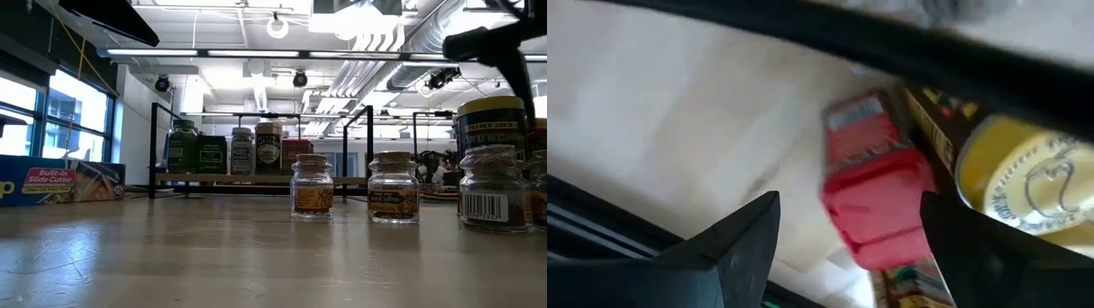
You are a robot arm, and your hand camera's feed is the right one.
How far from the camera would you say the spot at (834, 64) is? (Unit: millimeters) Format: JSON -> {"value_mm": 168}
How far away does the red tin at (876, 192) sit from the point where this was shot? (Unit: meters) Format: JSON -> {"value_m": 0.115}
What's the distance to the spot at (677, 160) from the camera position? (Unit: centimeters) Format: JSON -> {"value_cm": 20.4}
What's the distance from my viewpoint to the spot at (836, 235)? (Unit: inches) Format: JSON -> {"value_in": 9.8}
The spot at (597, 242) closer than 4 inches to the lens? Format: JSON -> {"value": false}
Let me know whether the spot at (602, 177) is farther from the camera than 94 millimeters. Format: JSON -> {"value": true}
